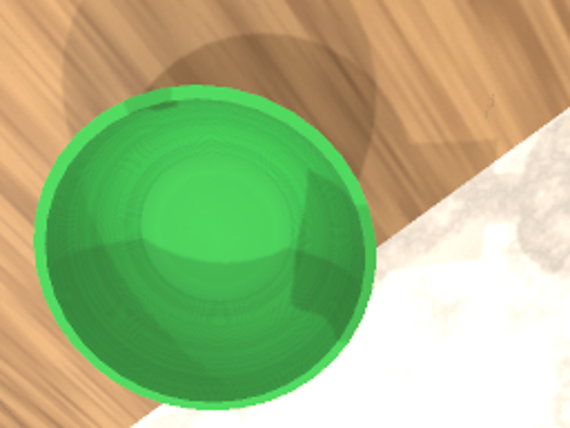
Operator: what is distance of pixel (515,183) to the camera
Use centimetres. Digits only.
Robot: 19.4
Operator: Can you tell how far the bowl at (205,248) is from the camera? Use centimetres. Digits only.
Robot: 19.1
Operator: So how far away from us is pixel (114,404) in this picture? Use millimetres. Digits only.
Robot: 209
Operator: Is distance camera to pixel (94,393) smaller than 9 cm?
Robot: no
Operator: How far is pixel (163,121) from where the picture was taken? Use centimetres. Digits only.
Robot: 16.6
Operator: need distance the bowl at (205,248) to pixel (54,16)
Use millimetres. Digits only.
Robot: 78
